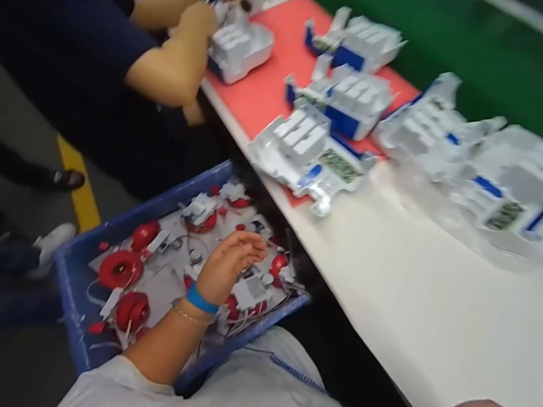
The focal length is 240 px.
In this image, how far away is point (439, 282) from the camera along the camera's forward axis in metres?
0.378

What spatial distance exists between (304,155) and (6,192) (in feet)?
4.958

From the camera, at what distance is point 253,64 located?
53.8cm

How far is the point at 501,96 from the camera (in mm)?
790

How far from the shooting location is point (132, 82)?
1.102ft

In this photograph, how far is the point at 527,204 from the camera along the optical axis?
39.2 cm

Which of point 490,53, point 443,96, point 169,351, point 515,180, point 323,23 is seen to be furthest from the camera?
point 490,53

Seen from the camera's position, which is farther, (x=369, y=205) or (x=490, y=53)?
(x=490, y=53)

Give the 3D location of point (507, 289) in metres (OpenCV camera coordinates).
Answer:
(0.343, 0.124, 0.355)

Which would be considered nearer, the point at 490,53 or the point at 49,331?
the point at 490,53

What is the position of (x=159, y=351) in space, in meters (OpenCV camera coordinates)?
(-0.155, 0.205, 0.337)

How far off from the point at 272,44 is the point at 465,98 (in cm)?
76.8

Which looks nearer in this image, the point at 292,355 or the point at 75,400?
the point at 75,400

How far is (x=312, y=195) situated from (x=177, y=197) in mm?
404

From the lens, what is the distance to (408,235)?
402 millimetres

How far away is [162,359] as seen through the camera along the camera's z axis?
1.125 ft

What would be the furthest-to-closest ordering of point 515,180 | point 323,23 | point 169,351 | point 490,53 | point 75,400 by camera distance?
point 490,53 → point 323,23 → point 515,180 → point 169,351 → point 75,400

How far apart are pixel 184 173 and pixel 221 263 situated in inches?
21.76

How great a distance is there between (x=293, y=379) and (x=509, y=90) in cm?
102.7

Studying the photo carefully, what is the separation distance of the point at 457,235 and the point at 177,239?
60.8cm

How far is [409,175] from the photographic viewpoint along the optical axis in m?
0.417

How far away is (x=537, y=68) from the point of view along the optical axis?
701 mm

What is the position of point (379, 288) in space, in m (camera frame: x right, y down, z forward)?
(0.174, 0.137, 0.394)
